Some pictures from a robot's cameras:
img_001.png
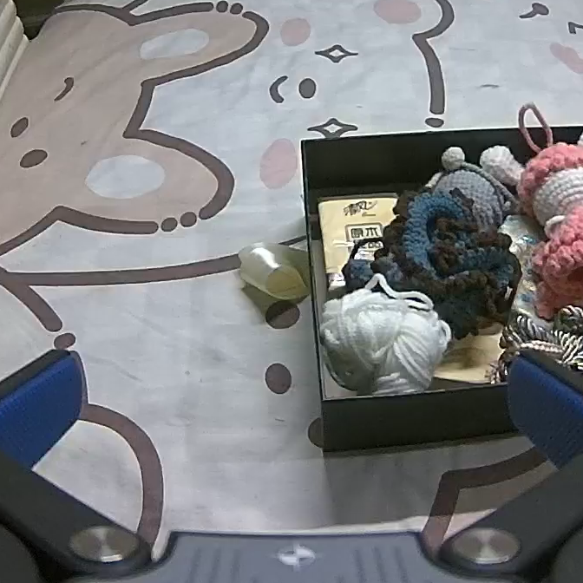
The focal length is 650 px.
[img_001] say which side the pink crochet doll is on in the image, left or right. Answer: right
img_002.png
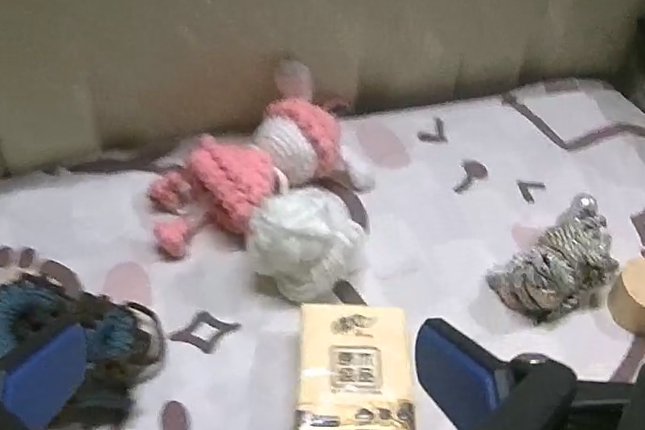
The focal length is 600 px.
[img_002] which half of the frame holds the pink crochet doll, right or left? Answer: left
